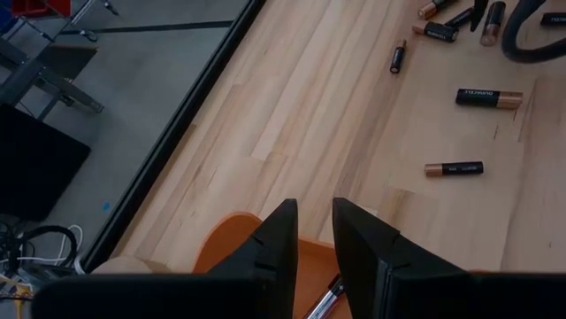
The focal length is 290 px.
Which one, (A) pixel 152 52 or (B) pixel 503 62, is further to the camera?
(A) pixel 152 52

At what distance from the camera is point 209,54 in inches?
82.50

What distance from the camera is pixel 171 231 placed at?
0.34 meters

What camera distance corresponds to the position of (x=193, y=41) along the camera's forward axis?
2290mm

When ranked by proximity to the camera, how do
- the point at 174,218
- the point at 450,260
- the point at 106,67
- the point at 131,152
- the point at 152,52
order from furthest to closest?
1. the point at 106,67
2. the point at 152,52
3. the point at 131,152
4. the point at 174,218
5. the point at 450,260

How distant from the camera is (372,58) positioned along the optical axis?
34.0 centimetres

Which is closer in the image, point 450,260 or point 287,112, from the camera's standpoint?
point 450,260

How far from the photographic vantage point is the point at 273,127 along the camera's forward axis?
1.157ft

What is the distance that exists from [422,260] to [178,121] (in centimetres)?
40.4

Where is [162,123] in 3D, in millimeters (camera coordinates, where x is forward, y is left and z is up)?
(1919, 825, 258)

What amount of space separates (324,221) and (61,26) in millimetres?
4719

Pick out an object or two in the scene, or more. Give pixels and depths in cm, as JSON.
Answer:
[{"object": "orange tray", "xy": [229, 239], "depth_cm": 22.5}, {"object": "silvery battery", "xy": [326, 297], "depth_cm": 22.6}]

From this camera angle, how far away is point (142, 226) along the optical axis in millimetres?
364

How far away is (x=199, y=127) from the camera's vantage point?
41.0 centimetres

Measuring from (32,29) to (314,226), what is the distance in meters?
5.08

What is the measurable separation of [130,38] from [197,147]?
307.6cm

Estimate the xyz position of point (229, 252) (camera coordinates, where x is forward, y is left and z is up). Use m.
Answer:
(0.229, 0.044, -0.072)

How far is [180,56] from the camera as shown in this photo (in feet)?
7.38
